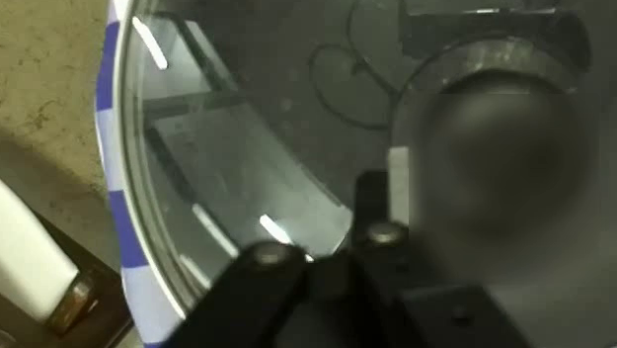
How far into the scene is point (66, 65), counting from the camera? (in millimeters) Close to 1186 mm.
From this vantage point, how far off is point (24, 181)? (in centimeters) Somewhere near 125 cm.
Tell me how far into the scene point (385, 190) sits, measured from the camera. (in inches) Estimated at 6 in.
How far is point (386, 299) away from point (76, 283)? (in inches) It comes to 27 in.
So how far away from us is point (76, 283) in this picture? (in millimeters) That's 758 mm.
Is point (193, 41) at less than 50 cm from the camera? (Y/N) Y
